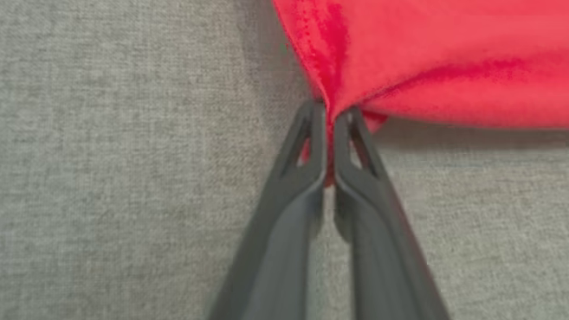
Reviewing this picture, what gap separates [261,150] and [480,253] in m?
0.071

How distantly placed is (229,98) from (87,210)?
0.046 metres

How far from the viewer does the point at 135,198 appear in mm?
110

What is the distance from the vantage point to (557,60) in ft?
0.475

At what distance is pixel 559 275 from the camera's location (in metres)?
0.129

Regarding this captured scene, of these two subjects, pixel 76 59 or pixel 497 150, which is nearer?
pixel 76 59

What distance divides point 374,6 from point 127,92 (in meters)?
0.079

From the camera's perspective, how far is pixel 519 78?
0.140m

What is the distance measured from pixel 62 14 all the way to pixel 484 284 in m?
0.143

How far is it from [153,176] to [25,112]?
0.036 meters

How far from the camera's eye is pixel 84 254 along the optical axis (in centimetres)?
10.5

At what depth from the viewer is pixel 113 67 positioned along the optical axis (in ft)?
0.386

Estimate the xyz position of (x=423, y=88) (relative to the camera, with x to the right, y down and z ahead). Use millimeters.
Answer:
(44, -22, 128)

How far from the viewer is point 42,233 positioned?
0.104 m

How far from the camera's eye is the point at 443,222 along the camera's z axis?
0.126 meters

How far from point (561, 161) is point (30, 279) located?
15.8cm

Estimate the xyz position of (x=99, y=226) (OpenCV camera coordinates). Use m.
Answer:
(-0.044, 0.015, 0.107)

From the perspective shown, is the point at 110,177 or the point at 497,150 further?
the point at 497,150

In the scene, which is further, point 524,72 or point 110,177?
point 524,72

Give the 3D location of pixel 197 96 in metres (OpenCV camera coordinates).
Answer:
(-0.024, -0.018, 0.121)

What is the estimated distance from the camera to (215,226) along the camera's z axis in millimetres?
113
